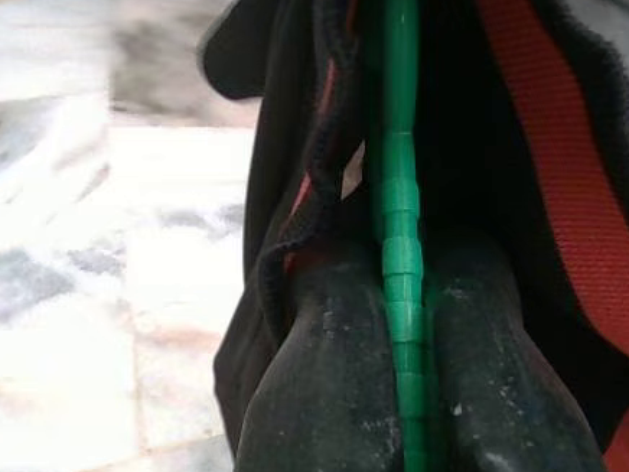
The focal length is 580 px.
the green bar depth value: 7.7 centimetres
